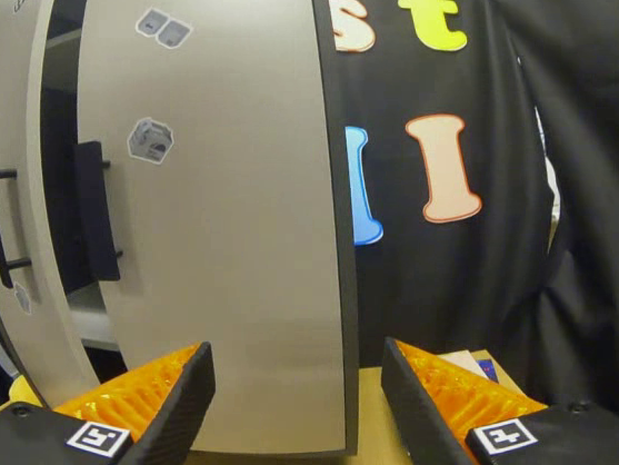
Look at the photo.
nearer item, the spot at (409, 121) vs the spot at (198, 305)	the spot at (198, 305)
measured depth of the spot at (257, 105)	29 centimeters
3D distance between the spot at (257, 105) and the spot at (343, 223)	14 centimeters
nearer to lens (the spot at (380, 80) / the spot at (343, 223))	the spot at (343, 223)
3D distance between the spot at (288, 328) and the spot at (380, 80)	76 centimeters
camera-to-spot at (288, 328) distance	34 centimeters
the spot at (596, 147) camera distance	59 centimeters
